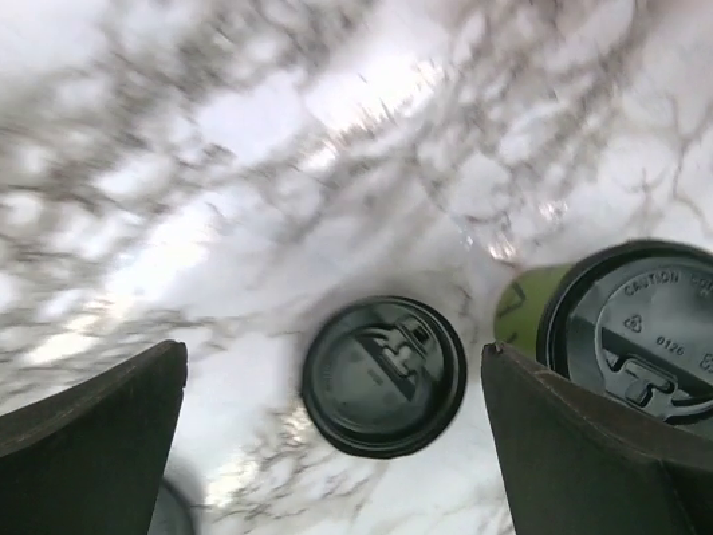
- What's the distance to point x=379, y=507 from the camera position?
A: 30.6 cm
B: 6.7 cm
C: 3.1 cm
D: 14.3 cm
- A
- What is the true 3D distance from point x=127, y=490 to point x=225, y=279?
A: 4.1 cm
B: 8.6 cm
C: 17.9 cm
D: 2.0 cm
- C
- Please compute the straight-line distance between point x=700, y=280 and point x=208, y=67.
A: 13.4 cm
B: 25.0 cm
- B
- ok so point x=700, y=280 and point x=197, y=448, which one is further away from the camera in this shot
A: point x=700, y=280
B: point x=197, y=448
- B
